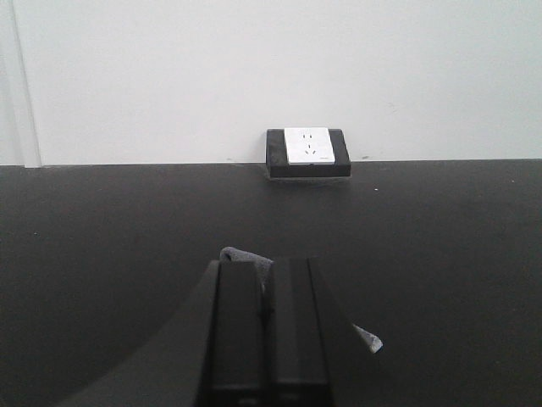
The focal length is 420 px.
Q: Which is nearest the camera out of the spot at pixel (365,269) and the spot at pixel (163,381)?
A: The spot at pixel (163,381)
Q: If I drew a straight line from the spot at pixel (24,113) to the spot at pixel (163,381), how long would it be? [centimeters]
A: About 81.3 cm
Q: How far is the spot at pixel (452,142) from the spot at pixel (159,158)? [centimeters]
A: About 59.0 cm
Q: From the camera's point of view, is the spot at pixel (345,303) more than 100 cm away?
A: No
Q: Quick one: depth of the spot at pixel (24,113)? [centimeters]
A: About 75.3 cm
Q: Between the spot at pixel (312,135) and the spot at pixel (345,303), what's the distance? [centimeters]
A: About 42.9 cm
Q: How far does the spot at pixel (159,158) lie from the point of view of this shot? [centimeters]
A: About 81.0 cm
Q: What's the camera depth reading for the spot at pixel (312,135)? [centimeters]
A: About 79.1 cm
